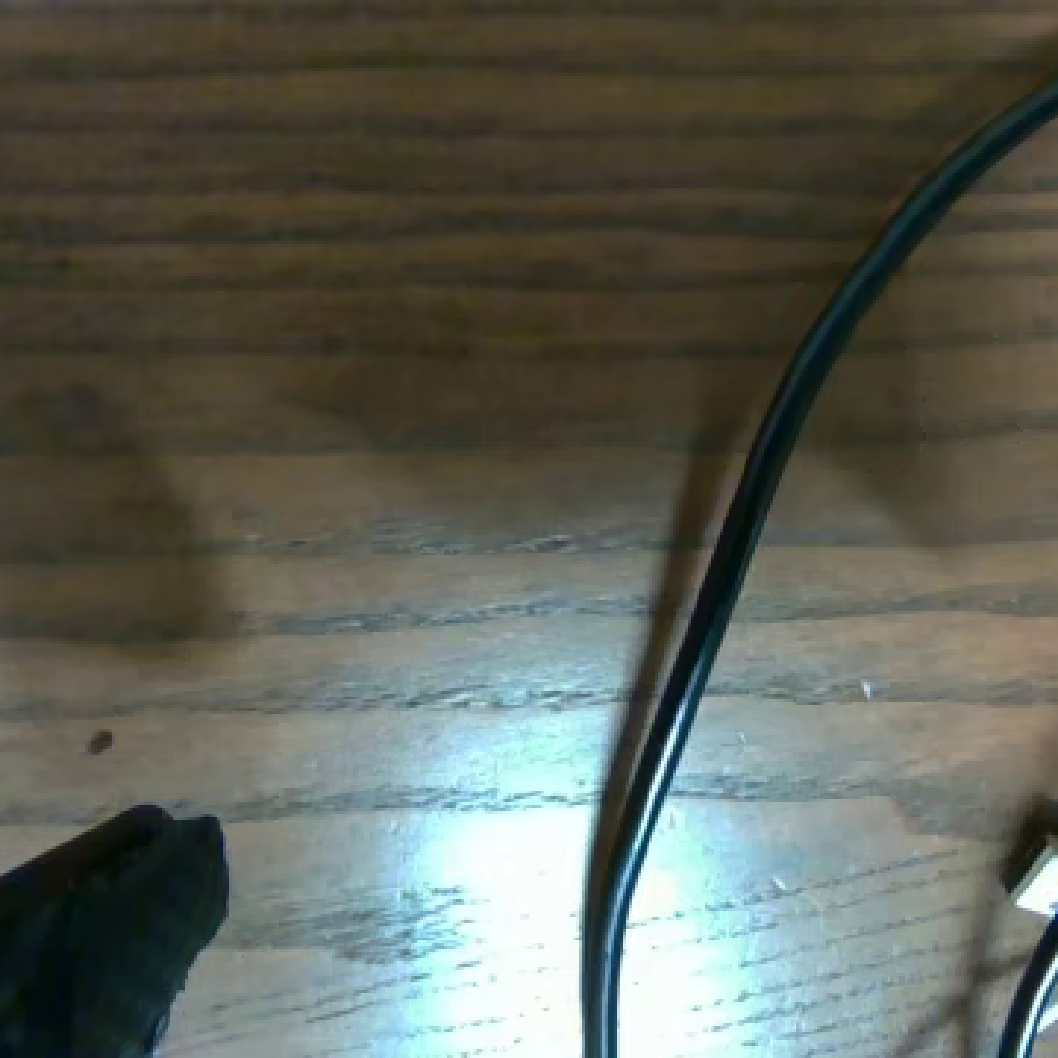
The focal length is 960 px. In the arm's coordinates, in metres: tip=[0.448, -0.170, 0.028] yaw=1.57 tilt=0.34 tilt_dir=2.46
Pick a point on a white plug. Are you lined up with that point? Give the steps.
White plug: pixel (1053, 871)
Spot straight below the gripper: (601, 737)
Error right in the image ≈ 0.069 m
Error up in the image ≈ -0.026 m
Image right, in the arm's axes = (cos(yaw), sin(yaw)) = (cos(1.57), sin(1.57)) = (0.001, 1.000)
Image up, in the arm's axes = (-sin(yaw), cos(yaw)) = (-1.000, 0.001)
Move = error right · image right + error up · image up = 0.069 · (0.001, 1.000) + (-0.026) · (-1.000, 0.001) = (0.026, 0.069) m
New position = tip + move = (0.448, -0.170) + (0.026, 0.069) = (0.474, -0.101) m
Length of the move = √(0.026² + 0.069²) = 0.074 m
Lined up (within 0.02 m)? 0.074 ≥ 0.02, so no
